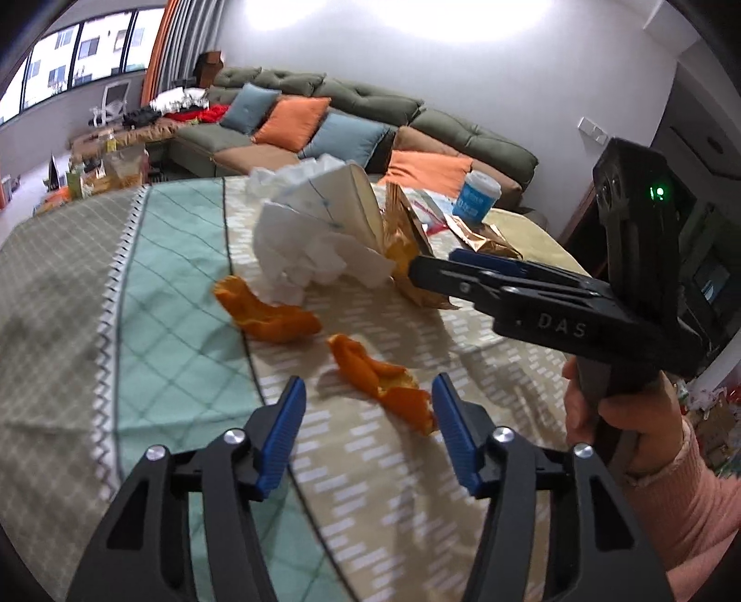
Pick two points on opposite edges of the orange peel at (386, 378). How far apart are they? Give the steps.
True size ~ 2.3 cm
Opposite edges: (371, 399), (396, 365)
Size in the image = sqrt((396 - 371)**2 + (399 - 365)**2) = 42 px
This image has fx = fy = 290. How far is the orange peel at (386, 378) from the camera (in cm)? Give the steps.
Depth = focal length * true size / size in the image = 290 * 2.3 / 42 = 15.9 cm
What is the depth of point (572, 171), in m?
1.192
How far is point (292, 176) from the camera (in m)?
0.169
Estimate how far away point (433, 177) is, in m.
1.164
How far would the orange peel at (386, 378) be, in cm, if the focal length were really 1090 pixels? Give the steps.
Depth = focal length * true size / size in the image = 1090 * 2.3 / 42 = 59.7 cm
